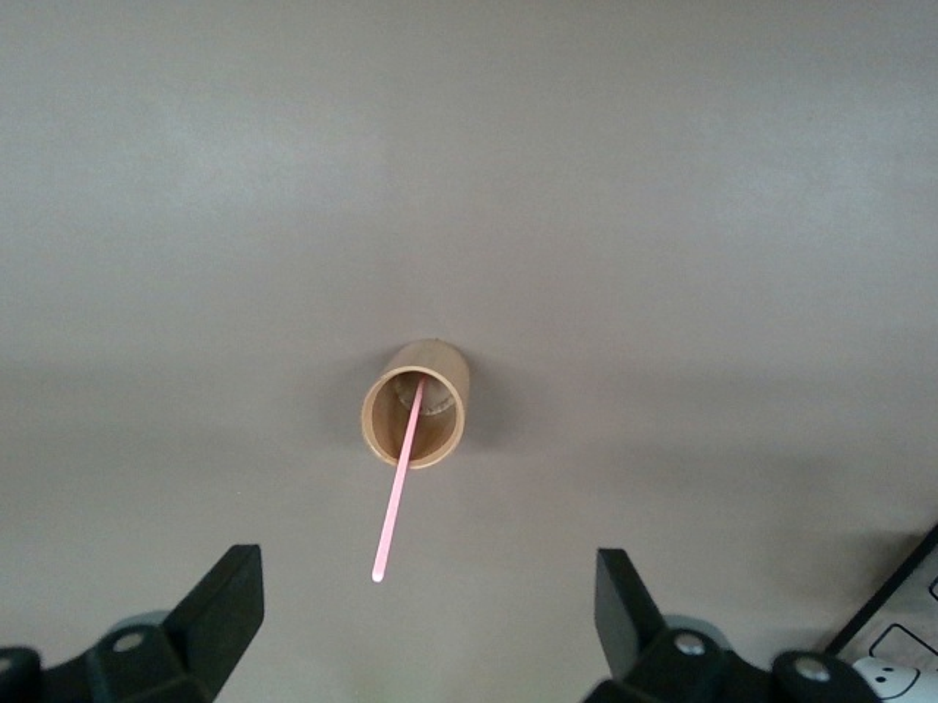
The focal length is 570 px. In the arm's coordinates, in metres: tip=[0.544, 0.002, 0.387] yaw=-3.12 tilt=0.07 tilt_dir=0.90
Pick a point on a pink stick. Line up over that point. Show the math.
Pink stick: pixel (418, 396)
Spot straight below the gripper: (474, 348)
Offset right in the picture ≈ -0.047 m
Offset up in the picture ≈ -0.031 m
Picture right, in the arm's axes = (cos(yaw), sin(yaw)) = (cos(-3.12), sin(-3.12)) = (-1.000, -0.022)
Picture up, in the arm's axes = (-sin(yaw), cos(yaw)) = (0.022, -1.000)
Move = offset right · picture right + offset up · picture up = -0.047 · (-1.000, -0.022) + (-0.031) · (0.022, -1.000) = (0.046, 0.032) m
Goal = tip + move = (0.544, 0.002) + (0.046, 0.032) = (0.590, 0.034) m
Length of the move = √(0.046² + 0.032²) = 0.056 m
Lined up to begin with (within 0.02 m)? 0.056 ≥ 0.02, so no
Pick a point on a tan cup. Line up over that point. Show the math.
Tan cup: pixel (389, 402)
Spot straight below the gripper: (474, 348)
Offset right in the picture ≈ -0.075 m
Offset up in the picture ≈ -0.039 m
Picture right, in the arm's axes = (cos(yaw), sin(yaw)) = (cos(-3.12), sin(-3.12)) = (-1.000, -0.022)
Picture up, in the arm's axes = (-sin(yaw), cos(yaw)) = (0.022, -1.000)
Move = offset right · picture right + offset up · picture up = -0.075 · (-1.000, -0.022) + (-0.039) · (0.022, -1.000) = (0.074, 0.041) m
Goal = tip + move = (0.544, 0.002) + (0.074, 0.041) = (0.618, 0.043) m
Length of the move = √(0.074² + 0.041²) = 0.085 m
Lined up to begin with (within 0.02 m)? 0.085 ≥ 0.02, so no
